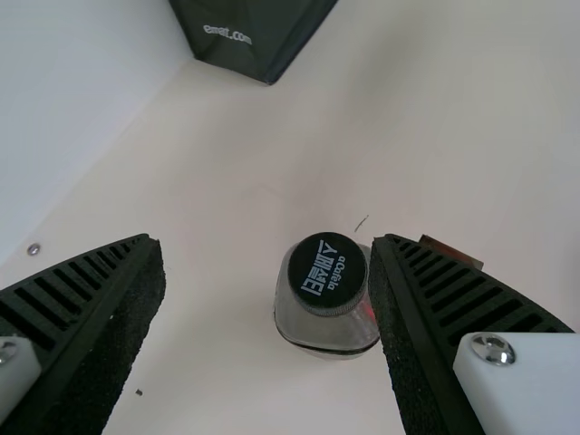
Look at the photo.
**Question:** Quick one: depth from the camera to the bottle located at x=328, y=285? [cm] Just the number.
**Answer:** 16.8

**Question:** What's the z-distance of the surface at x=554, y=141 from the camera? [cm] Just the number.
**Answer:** 36.4

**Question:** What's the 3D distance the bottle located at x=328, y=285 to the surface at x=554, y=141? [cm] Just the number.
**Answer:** 34.1

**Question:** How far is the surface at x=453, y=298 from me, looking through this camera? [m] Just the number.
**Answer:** 0.087

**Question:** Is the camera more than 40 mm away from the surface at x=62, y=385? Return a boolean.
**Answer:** True

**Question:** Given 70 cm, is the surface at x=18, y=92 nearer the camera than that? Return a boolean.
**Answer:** True

